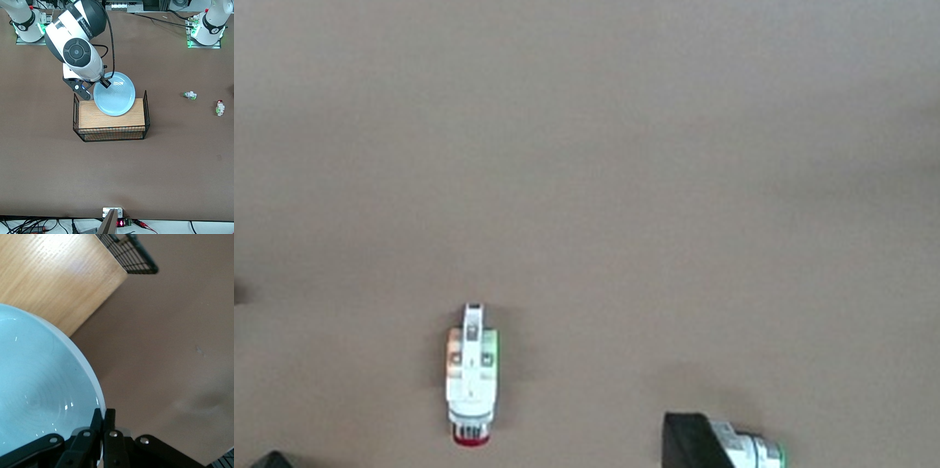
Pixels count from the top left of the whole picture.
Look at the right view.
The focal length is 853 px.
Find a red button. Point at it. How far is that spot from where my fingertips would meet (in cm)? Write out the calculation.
Where the fingertips would meet: at (417, 436), depth ~ 16.4 cm
Red button: at (469, 377), depth ~ 50.3 cm
Forward = object depth - fingertip depth = 50.3 - 16.4 = 33.9 cm
Right of the fingertips ~ 0.9 cm
Down from the fingertips ~ 9.3 cm
Distance = sqrt(forward**2 + right**2 + down**2) = sqrt(33.9**2 + 0.9**2 + 9.3**2) = 35.2 cm
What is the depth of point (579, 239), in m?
0.525
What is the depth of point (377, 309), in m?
0.536
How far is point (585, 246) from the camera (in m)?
0.526
